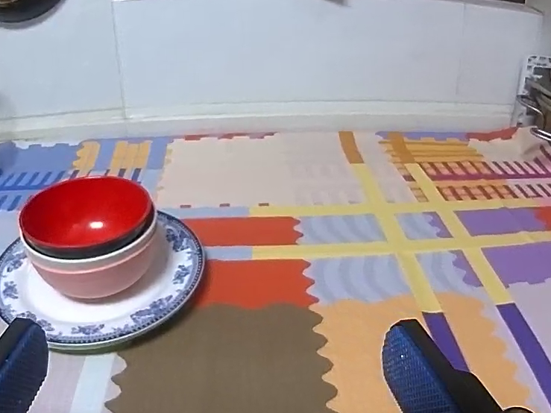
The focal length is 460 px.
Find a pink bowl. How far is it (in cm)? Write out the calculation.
Position in the image: (98, 282)
Edge pixels: (40, 275), (152, 262)
Size in pixels = √((152 − 40)² + (275 − 262)²) = 113 px
Real size ≈ 10.0 cm
Depth = focal length × real size / size in pixels = 460 × 10.0 / 113 = 40.7 cm
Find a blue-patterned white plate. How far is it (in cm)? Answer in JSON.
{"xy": [77, 325], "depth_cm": 37.2}
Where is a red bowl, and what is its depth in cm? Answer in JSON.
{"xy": [81, 218], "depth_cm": 43.5}
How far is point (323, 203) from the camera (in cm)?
57.3
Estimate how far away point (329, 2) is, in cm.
65.9
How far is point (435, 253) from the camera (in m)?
0.466
